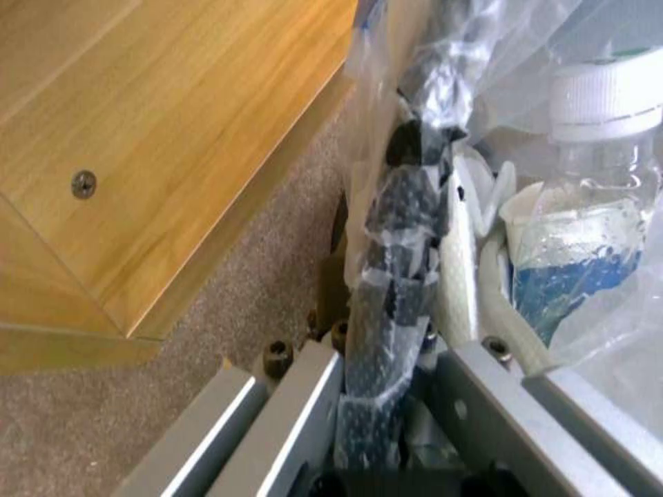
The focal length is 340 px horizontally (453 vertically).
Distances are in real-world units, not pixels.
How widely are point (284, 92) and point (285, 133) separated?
25mm

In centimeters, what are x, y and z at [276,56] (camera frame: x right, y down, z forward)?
(-4.0, -11.1, 25.9)

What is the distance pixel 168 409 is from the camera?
287 mm

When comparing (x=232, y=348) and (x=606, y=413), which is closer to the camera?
(x=606, y=413)

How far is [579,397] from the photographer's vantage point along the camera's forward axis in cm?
8.0

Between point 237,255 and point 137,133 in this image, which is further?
point 237,255

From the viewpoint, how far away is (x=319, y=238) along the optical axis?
34.3cm

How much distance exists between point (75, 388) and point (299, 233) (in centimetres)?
21.4

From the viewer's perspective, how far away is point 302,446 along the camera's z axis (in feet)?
0.252

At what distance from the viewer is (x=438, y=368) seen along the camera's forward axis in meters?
0.099

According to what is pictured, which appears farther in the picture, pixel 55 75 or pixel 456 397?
pixel 55 75

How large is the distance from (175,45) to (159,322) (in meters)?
0.153

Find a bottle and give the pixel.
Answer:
(601,138)

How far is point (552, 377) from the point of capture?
8.5 centimetres

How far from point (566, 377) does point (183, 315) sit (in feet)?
0.953

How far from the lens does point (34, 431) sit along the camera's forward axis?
264 mm

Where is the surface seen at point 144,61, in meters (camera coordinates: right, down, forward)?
(-0.130, -0.100, 0.238)

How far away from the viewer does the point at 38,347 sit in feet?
0.428
